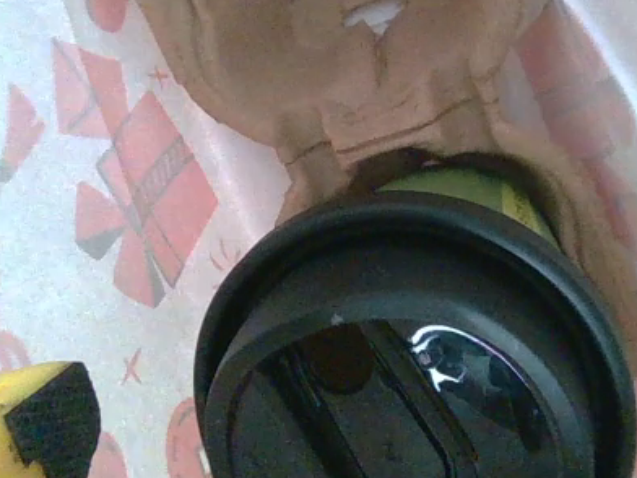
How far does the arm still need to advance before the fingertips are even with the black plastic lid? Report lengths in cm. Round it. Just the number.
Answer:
1
